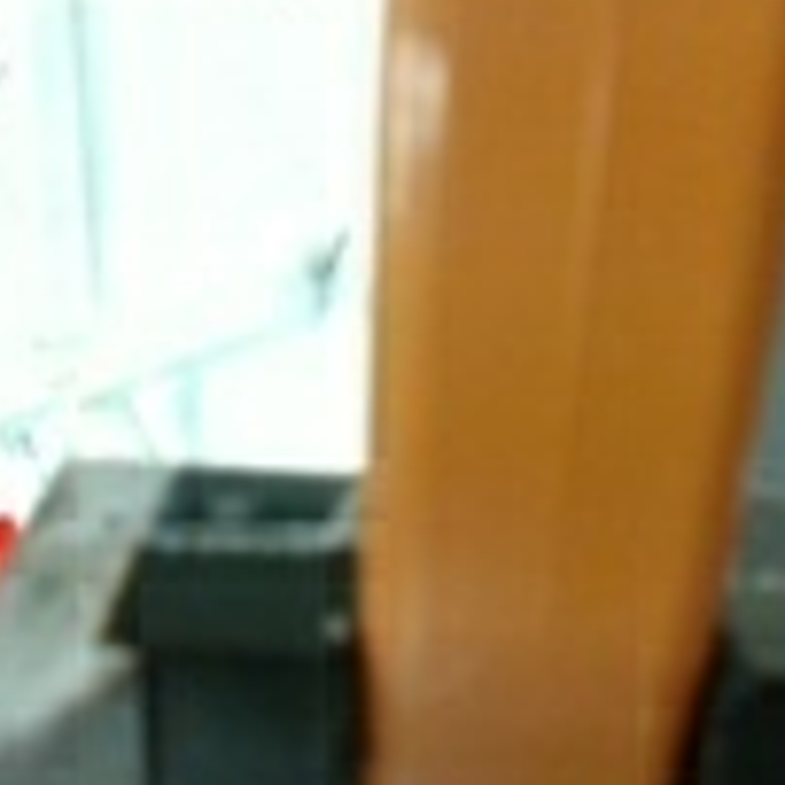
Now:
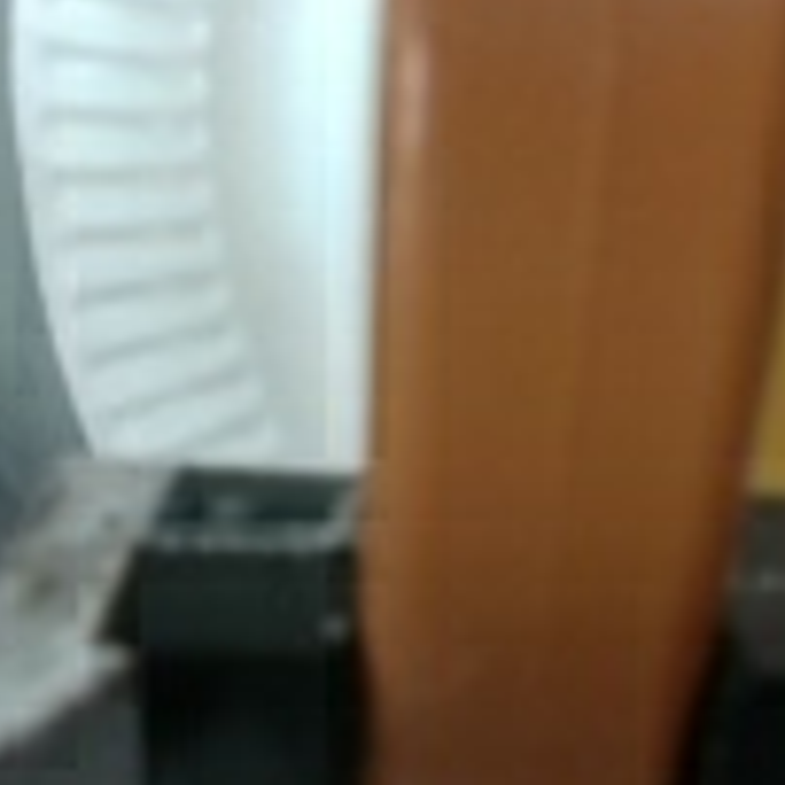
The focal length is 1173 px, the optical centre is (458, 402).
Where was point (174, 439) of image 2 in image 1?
out of view
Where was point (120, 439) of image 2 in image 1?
out of view
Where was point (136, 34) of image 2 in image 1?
out of view
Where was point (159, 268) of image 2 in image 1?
out of view
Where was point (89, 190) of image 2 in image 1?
out of view
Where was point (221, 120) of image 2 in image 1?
out of view
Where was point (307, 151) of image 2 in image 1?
out of view
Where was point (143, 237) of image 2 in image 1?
out of view
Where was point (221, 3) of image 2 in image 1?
out of view
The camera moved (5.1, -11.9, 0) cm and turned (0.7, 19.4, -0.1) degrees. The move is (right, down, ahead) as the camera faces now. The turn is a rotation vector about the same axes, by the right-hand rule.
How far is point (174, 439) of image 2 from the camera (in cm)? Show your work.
Match in image 1: out of view, so can't triangulate
Depth ≈ 17.9 cm
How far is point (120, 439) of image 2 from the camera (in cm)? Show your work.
Match in image 1: out of view, so can't triangulate
Depth ≈ 18.1 cm
